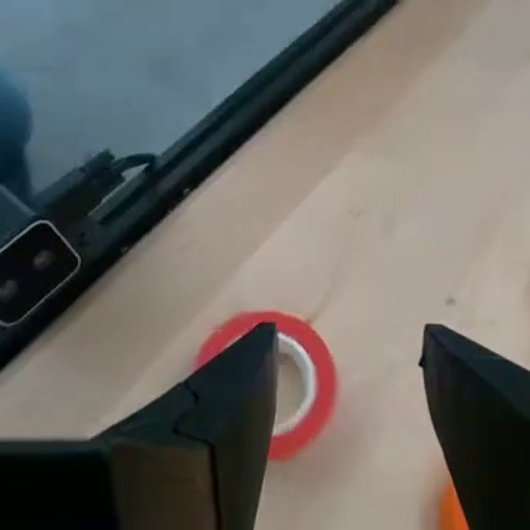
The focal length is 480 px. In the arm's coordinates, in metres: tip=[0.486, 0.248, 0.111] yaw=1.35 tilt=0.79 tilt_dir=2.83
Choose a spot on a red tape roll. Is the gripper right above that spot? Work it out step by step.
Red tape roll: pixel (298, 432)
Where the gripper would land: (313, 405)
Gap right in the picture: about -0.006 m
Gap up in the picture: about -0.011 m
Picture right, in the arm's axes = (cos(yaw), sin(yaw)) = (cos(1.35), sin(1.35)) = (0.219, 0.976)
Picture up, in the arm's axes = (-sin(yaw), cos(yaw)) = (-0.976, 0.219)
Move = gap right * picture right + gap up * picture up = -0.006 * (0.219, 0.976) + (-0.011) * (-0.976, 0.219) = (0.009, -0.008) m
Goal = tip + move = (0.486, 0.248) + (0.009, -0.008) = (0.495, 0.240) m
Distance to move = sqrt(0.009^2 + (-0.008)^2) = 0.012 m
Lined up (within 0.02 m)? 0.012 < 0.02, so yes
